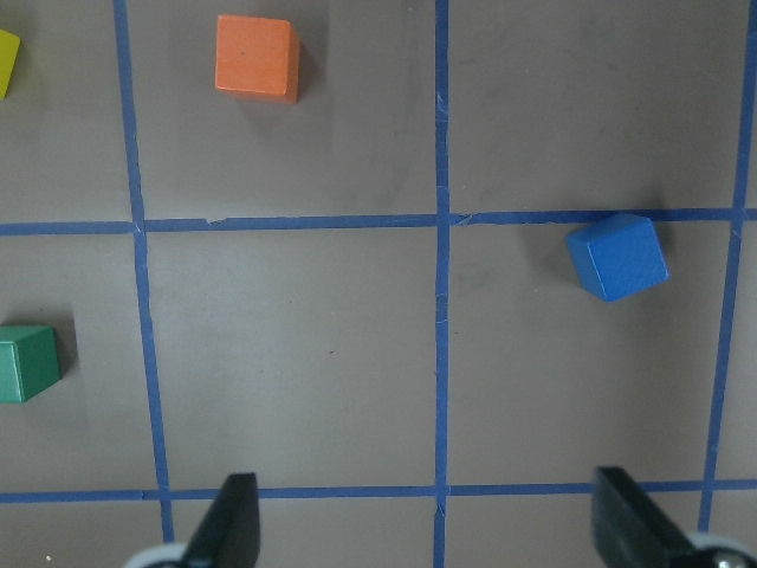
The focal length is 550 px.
The left/right displacement of the blue block near (619, 260) relative to the tool tip is 0.159m to the right.
Measured against the claw, the green block near (30, 369) lies left.
The approach-axis offset between the TCP and the blue block near (619, 260) is 0.240m.
The forward distance from the fingertips along the tool axis to the green block near (30, 369) is 0.264m.
